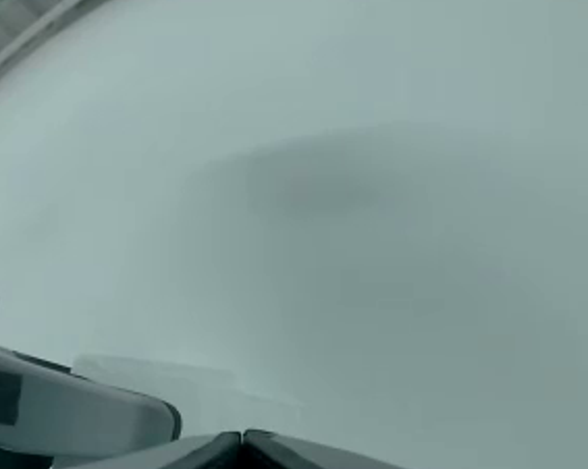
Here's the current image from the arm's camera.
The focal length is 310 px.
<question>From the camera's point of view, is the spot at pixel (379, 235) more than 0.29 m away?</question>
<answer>Nope</answer>
